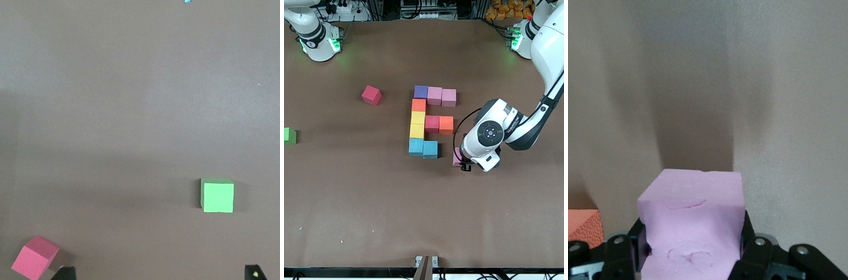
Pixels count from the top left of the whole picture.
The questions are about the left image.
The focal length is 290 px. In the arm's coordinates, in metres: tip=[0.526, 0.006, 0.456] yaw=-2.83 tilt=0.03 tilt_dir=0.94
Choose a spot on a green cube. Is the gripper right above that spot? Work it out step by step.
Green cube: pixel (217, 195)
Where the gripper would land: (179, 163)
Gap right in the picture ≈ 0.076 m
Gap up in the picture ≈ -0.057 m
Picture right, in the arm's axes = (cos(yaw), sin(yaw)) = (cos(-2.83), sin(-2.83)) = (-0.952, -0.307)
Picture up, in the arm's axes = (-sin(yaw), cos(yaw)) = (0.307, -0.952)
Move = gap right × picture right + gap up × picture up = 0.076 × (-0.952, -0.307) + (-0.057) × (0.307, -0.952) = (-0.090, 0.031) m
New position = tip + move = (0.526, 0.006) + (-0.090, 0.031) = (0.436, 0.037) m
Distance to move = √((-0.090)² + 0.031²) = 0.095 m
Lined up (within 0.02 m)? 0.095 ≥ 0.02, so no
